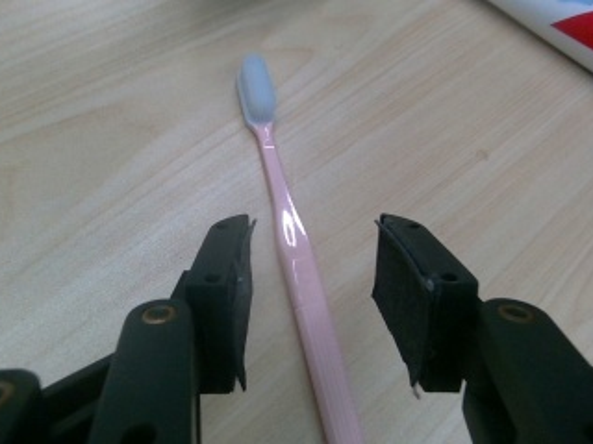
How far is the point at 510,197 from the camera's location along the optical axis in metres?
0.189

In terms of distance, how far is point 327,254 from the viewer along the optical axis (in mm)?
160

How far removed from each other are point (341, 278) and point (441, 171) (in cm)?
7.1

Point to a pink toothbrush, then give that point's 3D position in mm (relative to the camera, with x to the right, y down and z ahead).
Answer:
(291, 234), at (-2, 5, 159)

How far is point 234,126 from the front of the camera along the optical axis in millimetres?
167

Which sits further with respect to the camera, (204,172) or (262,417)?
(204,172)

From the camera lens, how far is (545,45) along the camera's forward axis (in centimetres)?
22.6

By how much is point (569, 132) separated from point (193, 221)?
0.192 m

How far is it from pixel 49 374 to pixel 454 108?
0.201 meters

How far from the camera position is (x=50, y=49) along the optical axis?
158mm

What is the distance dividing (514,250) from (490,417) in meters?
0.131

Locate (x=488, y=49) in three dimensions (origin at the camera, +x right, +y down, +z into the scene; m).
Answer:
(0.100, -0.091, 0.215)

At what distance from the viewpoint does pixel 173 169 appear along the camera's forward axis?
0.155 metres

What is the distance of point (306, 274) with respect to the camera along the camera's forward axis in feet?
0.509

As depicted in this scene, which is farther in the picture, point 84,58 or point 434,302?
point 84,58

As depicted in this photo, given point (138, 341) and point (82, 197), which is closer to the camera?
point (138, 341)

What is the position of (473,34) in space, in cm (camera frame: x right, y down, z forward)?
(9.3, -9.9, 21.6)

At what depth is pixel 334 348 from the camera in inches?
5.88
